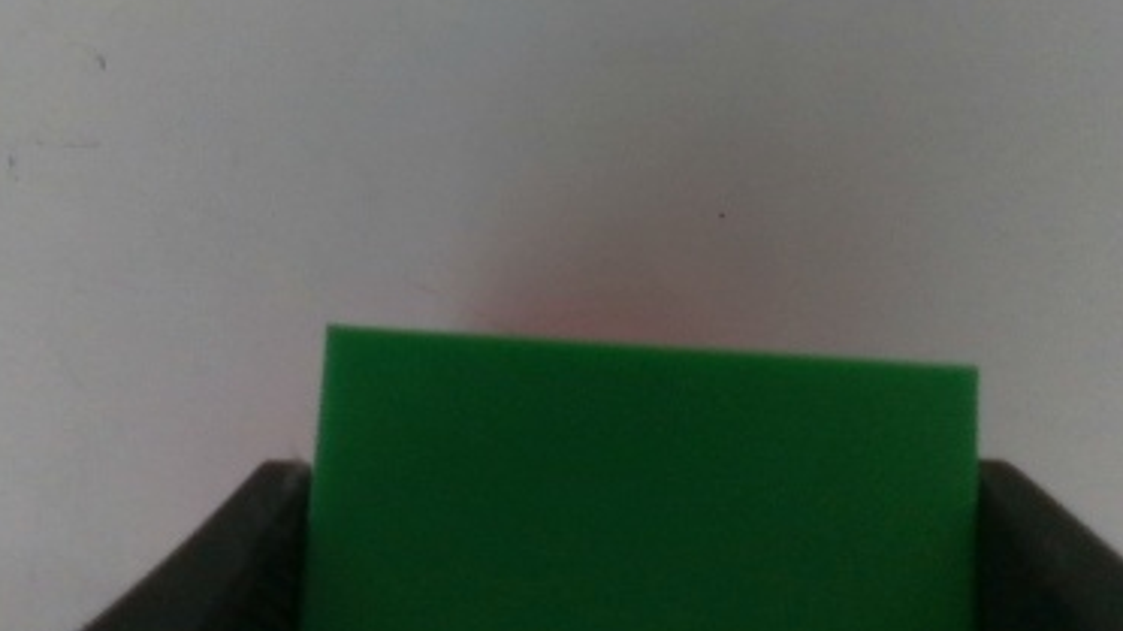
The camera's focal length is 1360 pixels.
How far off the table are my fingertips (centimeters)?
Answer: The tips are 8.7 centimetres up.
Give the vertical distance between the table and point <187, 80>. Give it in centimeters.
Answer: Its height is 0.0 centimetres.
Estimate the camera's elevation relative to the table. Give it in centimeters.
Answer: It's 20.7 centimetres up.
